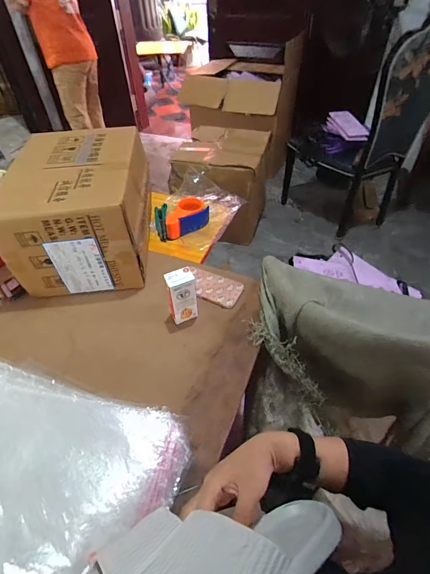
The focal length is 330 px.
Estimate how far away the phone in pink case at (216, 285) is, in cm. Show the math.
Edges: (189, 268), (244, 288)
Physical size ≈ 14.6 cm
Size in pixels = √((244 - 189)² + (288 - 268)²) = 59 px
Distance from the camera = focal length × physical size / size in pixels = 330 × 14.6 / 59 = 81.7 cm
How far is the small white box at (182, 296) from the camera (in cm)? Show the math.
Edges: (177, 269), (188, 321)
Physical size ≈ 11.5 cm
Size in pixels = √((188 - 177)² + (321 - 269)²) = 53 px
Distance from the camera = focal length × physical size / size in pixels = 330 × 11.5 / 53 = 71.6 cm
